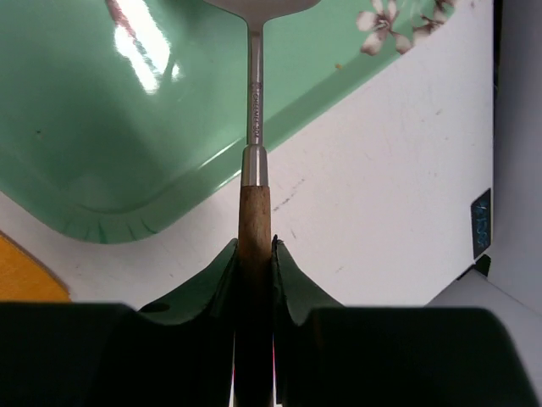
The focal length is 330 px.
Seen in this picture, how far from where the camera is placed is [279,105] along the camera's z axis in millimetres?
191

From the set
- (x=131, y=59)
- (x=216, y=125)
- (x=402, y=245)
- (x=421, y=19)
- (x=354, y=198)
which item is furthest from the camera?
(x=402, y=245)

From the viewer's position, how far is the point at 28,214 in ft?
0.53

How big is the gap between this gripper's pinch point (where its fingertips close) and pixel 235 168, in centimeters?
6.3

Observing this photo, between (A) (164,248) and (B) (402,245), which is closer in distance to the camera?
(A) (164,248)

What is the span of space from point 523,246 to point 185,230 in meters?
0.41

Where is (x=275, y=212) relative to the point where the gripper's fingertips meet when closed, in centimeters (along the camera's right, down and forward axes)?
(0.9, -1.4, 7.4)

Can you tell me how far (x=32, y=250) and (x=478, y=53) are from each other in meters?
0.31

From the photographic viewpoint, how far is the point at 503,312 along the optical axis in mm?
445

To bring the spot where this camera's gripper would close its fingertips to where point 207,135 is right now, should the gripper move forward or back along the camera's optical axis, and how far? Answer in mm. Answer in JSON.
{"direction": "forward", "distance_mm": 32}

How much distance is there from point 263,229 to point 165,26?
0.360 ft

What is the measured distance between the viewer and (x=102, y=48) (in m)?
0.15

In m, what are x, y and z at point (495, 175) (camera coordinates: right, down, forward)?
(0.213, -0.032, 0.312)

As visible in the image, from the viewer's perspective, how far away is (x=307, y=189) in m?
0.23

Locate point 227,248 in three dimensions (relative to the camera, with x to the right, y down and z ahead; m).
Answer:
(-0.017, 0.015, 0.129)

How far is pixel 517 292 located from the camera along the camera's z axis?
0.44 m

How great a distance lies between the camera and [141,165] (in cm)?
17.4

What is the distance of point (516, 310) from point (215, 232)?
1.500ft

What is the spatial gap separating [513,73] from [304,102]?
192 mm

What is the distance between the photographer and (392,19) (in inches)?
7.79

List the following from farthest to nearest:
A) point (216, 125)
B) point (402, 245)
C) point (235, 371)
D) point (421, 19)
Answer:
point (402, 245)
point (421, 19)
point (216, 125)
point (235, 371)

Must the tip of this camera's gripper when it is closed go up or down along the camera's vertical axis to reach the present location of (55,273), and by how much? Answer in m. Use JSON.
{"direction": "down", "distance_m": 0.019}

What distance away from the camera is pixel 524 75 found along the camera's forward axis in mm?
270

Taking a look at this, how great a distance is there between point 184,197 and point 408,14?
175mm

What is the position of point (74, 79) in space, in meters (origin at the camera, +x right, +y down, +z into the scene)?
(-0.088, -0.058, 0.147)

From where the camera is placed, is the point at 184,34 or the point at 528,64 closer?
the point at 184,34

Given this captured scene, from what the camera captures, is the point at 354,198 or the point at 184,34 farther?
the point at 354,198
